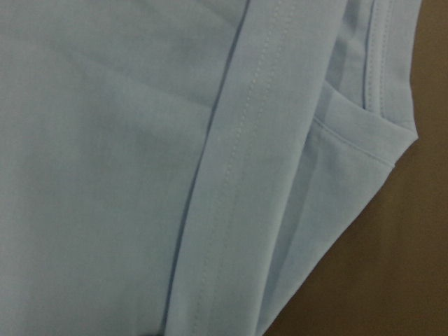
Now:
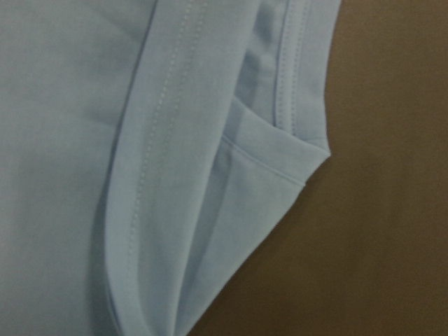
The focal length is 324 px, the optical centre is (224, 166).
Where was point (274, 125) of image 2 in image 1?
[364, 108]
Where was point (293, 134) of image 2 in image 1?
[382, 116]
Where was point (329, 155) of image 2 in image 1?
[417, 137]
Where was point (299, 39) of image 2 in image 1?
[386, 26]
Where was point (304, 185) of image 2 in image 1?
[394, 166]
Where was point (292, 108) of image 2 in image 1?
[381, 92]
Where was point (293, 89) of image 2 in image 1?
[382, 74]
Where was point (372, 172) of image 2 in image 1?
out of view
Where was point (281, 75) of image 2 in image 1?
[370, 61]
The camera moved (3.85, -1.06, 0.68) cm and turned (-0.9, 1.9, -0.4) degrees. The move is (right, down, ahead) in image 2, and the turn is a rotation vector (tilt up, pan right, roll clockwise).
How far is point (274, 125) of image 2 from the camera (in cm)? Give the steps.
Match in image 1: (364, 108)
Lens distortion: small
With the camera's turn undone = (364, 108) rotated by (0.9, -1.9, 0.4) degrees = (352, 104)
Shift in x = 352 − 274 = 78 px
Pixels from centre = 352 − 224 = 128 px
Depth = (focal length × move right − pixels from centre × move ahead) / shift = (324 × 3.85 − 128 × 0.68) / 78 = (1247.4 − 87.04) / 78 = 1160.36 / 78 = 14.9 cm
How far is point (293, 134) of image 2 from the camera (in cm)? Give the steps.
Match in image 1: (382, 116)
Lens distortion: small
With the camera's turn undone = (382, 116) rotated by (0.9, -1.9, 0.4) degrees = (370, 113)
Shift in x = 370 − 293 = 77 px
Pixels from centre = 370 − 224 = 146 px
Depth = (focal length × move right − pixels from centre × move ahead) / shift = (324 × 3.85 − 146 × 0.68) / 77 = (1247.4 − 99.28) / 77 = 1148.12 / 77 = 14.9 cm
